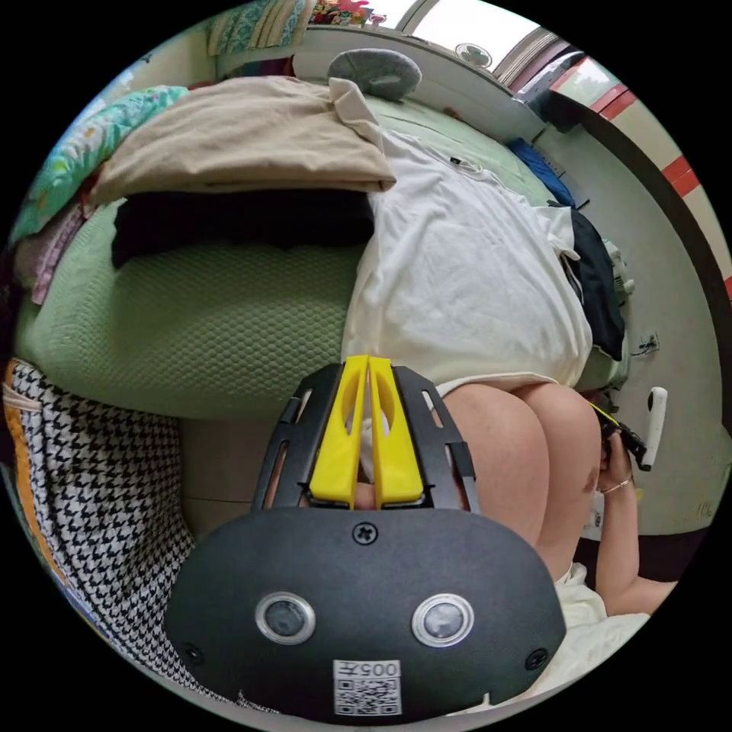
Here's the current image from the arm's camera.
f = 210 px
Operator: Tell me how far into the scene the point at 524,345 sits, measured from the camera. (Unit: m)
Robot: 0.304 meters.
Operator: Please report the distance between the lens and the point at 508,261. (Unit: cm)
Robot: 31.6 centimeters.
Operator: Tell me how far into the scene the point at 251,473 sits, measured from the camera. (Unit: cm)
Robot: 61.4 centimeters.
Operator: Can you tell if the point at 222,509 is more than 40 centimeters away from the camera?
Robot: Yes.
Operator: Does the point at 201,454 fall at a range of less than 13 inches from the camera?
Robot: No.
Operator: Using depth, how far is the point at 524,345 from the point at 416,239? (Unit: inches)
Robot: 9.6 inches.
